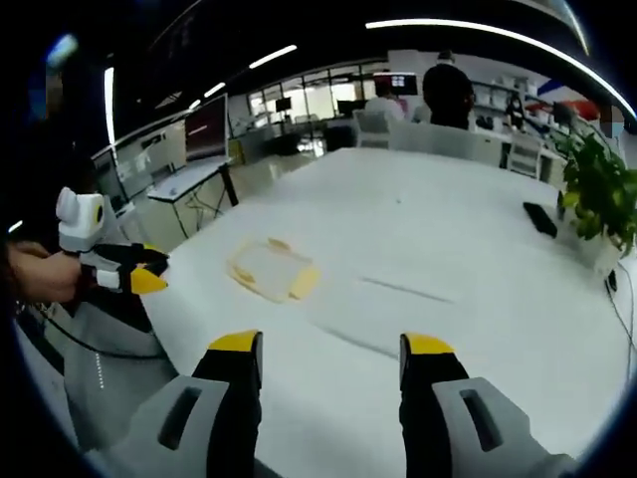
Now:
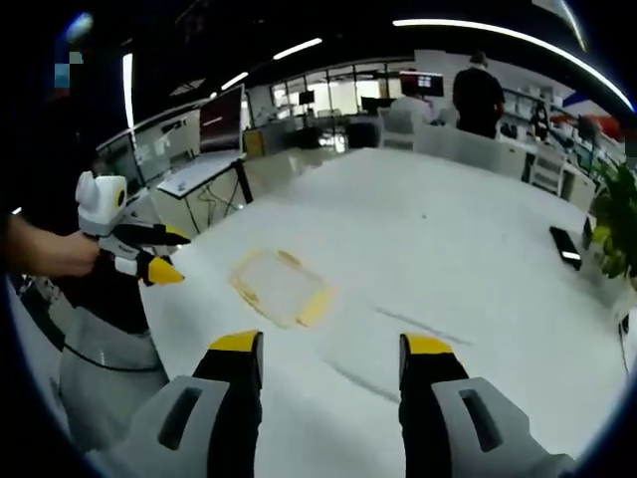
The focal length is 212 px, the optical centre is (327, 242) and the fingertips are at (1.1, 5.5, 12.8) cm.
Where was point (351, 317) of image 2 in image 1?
[340, 287]
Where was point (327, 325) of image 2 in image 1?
[318, 296]
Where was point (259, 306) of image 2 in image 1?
[255, 286]
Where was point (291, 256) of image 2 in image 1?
[280, 242]
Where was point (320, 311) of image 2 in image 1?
[311, 285]
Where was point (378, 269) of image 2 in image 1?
[361, 247]
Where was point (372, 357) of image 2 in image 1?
[363, 318]
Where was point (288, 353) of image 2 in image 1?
[284, 323]
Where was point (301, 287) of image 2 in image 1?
[291, 268]
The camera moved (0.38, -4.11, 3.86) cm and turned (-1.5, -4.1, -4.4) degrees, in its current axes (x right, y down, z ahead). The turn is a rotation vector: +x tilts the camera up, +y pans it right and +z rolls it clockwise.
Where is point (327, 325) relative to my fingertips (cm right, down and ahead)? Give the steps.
In image 1: (318, 296)
Lens distortion: too large to triangulate
Depth: about 27.7 cm
Right of the camera: about 0.1 cm
Down from the camera: about 11.4 cm
Offset = (right, down, depth) - fingertips = (0.1, 11.4, 27.7) - (1.1, 5.5, 12.8) = (-1.0, 5.9, 14.9) cm
Between the fingers? no
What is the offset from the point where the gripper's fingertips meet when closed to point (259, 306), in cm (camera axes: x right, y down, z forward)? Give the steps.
In image 1: (255, 286)
Lens distortion: small
With the camera's turn undone = (255, 286) rotated by (1.5, 4.1, 4.4) degrees = (269, 274)
Shift in y = 274 - 306 = -32 px
Pixels from centre = 274 - 242 = 32 px
Depth = (focal length * move down - pixels from centre * move ahead) / shift = (212 * (-4.11) - 32 * 3.86) / (-32) = (-871.32 - 123.52) / (-32) = -994.84 / (-32) = 31.1 cm
Right of the camera: about -10.7 cm
Down from the camera: about 10.0 cm
Offset = (right, down, depth) - fingertips = (-10.7, 10.0, 31.1) - (1.1, 5.5, 12.8) = (-11.8, 4.5, 18.3) cm
Between the fingers? no
